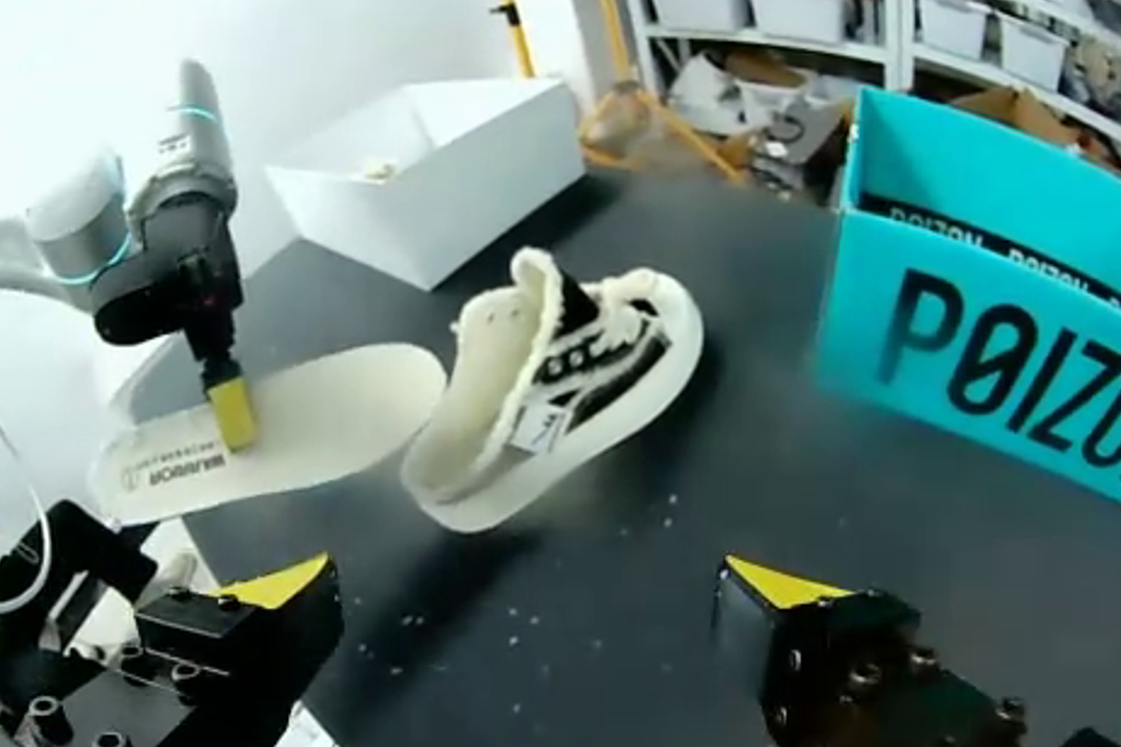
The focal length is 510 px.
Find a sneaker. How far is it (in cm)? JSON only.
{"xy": [561, 384], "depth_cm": 32.2}
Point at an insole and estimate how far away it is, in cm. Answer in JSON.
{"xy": [299, 415], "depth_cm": 28.8}
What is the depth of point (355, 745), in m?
0.258
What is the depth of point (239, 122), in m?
1.221
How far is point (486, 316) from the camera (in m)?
0.353
